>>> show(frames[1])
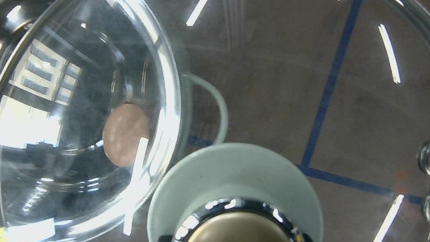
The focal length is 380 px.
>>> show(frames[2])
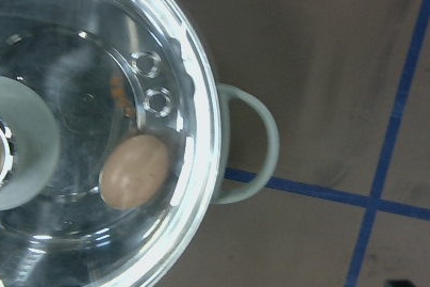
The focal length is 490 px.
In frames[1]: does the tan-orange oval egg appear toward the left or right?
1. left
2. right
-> 1
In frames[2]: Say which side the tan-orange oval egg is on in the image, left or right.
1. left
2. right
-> 1
